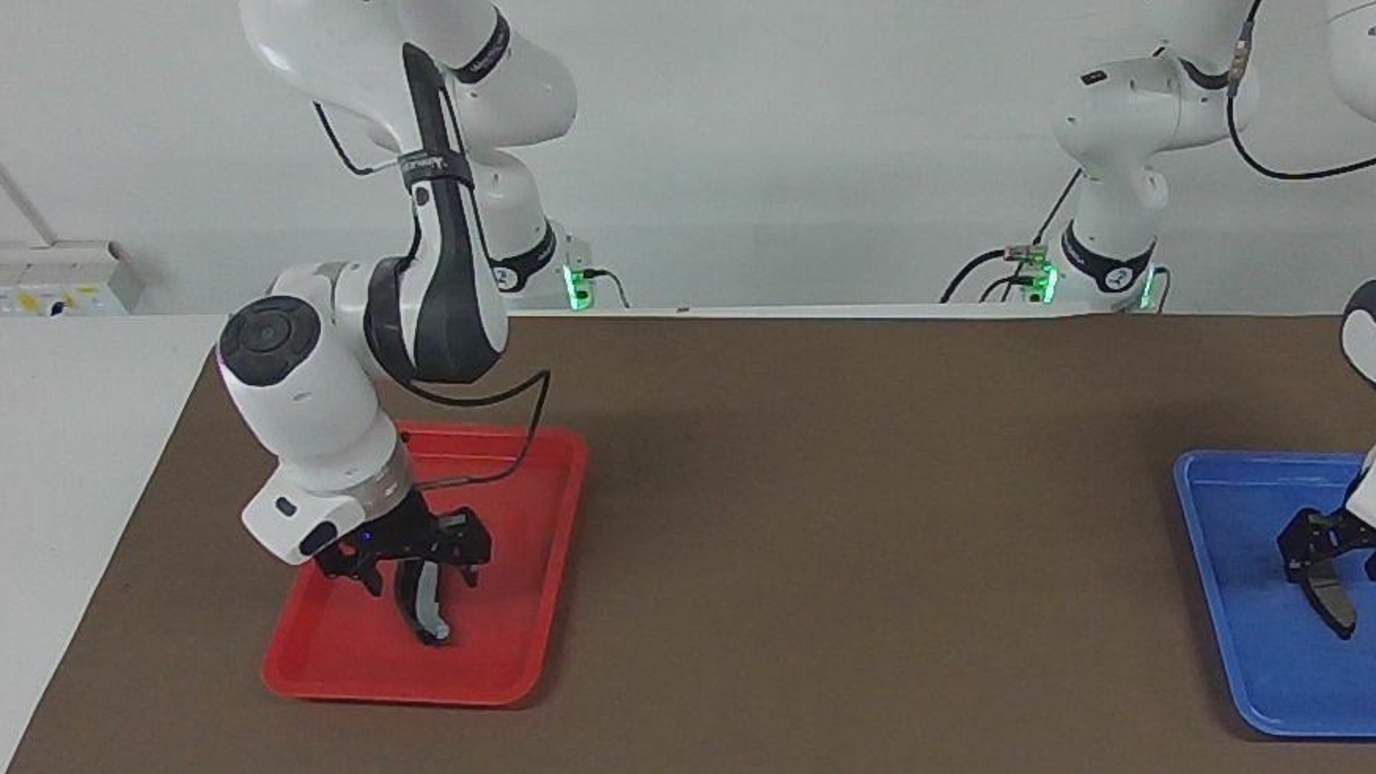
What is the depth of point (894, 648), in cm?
97.3
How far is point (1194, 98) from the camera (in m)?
1.105
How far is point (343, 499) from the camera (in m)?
0.749
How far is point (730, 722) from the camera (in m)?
0.922
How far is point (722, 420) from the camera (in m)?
1.145
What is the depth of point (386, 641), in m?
0.965
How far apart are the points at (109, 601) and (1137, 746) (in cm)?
103.8
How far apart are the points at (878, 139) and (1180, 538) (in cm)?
103.4
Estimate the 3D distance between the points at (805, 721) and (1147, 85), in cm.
80.7
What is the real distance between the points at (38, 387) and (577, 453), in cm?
66.4
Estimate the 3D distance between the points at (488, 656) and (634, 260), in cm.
118.5
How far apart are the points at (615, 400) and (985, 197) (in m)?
1.012
